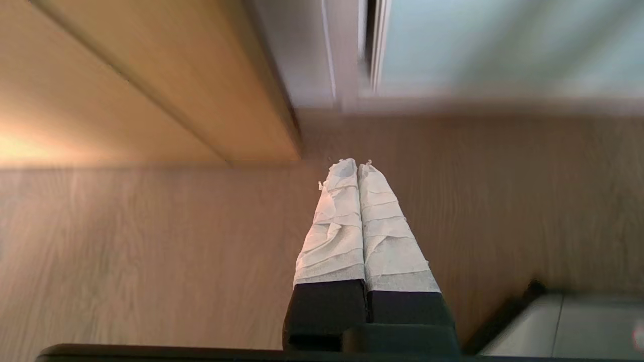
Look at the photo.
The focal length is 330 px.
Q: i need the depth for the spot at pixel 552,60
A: 56.0 cm
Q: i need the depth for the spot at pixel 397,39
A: 53.2 cm
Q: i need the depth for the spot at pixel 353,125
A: 74.3 cm
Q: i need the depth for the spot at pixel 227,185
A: 73.0 cm
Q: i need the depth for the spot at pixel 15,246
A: 73.2 cm
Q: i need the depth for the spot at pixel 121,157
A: 69.4 cm
